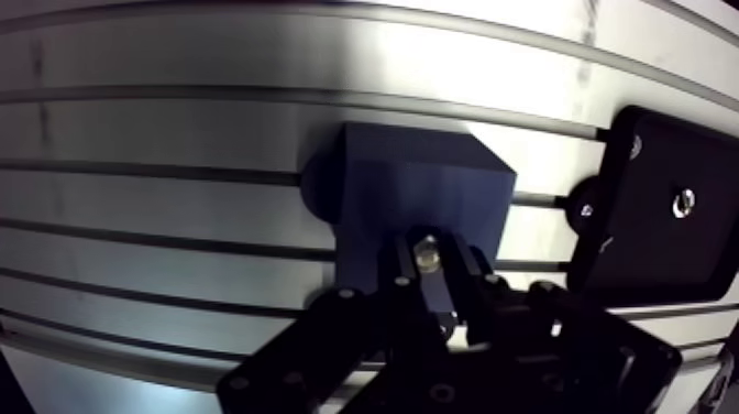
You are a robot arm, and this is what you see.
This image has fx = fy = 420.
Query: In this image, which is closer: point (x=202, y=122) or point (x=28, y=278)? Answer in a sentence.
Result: Depth-wise, of point (x=202, y=122) and point (x=28, y=278), the nearer is point (x=202, y=122).
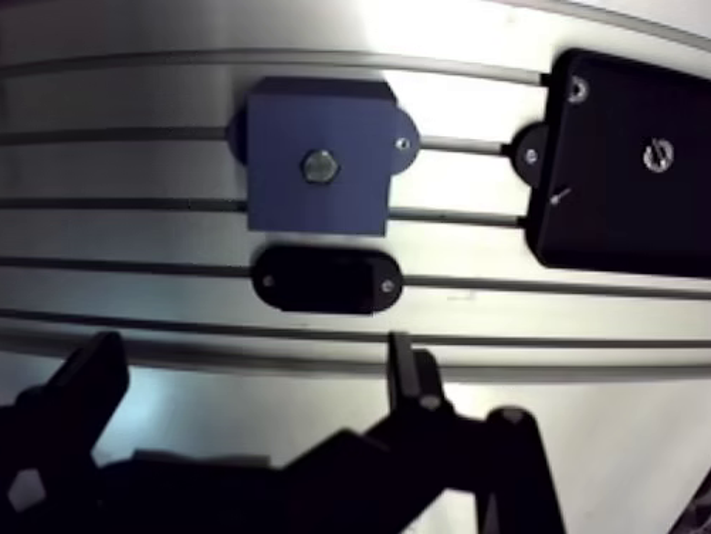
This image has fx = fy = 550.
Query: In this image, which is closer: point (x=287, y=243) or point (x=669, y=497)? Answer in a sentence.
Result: Depth-wise, of point (x=287, y=243) and point (x=669, y=497), the nearer is point (x=287, y=243).
